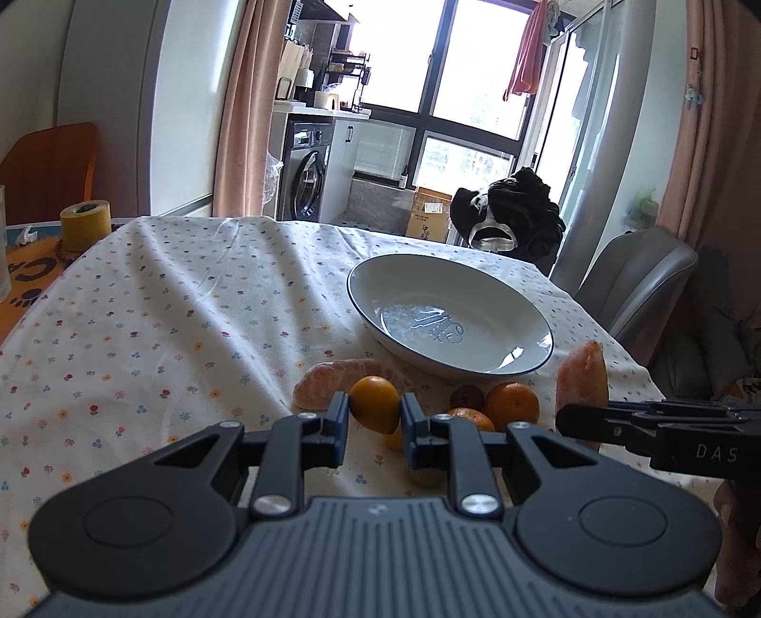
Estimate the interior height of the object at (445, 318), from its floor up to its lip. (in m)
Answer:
0.03
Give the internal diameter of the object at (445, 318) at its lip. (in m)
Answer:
0.19
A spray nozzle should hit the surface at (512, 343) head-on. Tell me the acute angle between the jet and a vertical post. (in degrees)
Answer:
32
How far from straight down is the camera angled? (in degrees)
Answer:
59
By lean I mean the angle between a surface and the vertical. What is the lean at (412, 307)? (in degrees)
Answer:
83
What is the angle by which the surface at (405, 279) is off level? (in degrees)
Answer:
33
